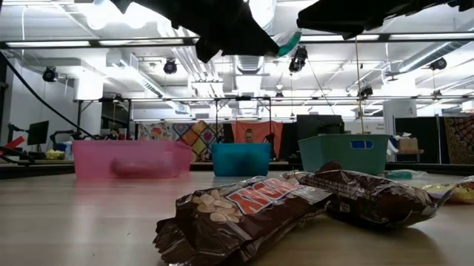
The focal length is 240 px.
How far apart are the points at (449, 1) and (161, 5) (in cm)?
38.8
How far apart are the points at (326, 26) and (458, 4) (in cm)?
17.7
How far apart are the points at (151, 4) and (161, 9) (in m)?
0.012
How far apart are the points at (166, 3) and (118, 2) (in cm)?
5.5
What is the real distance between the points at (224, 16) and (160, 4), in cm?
9.5
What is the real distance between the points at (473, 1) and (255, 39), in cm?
26.1
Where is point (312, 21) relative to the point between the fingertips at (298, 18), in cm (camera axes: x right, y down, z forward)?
2.1, -0.1, 1.2
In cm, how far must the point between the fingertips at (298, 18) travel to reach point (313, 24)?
2.6
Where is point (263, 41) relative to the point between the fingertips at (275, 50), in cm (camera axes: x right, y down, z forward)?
-2.0, -0.8, -1.6
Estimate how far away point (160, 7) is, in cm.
29.7
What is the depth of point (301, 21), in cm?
32.7
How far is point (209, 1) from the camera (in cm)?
29.2
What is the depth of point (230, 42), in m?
0.309
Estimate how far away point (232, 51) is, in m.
0.338
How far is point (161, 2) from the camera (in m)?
0.291
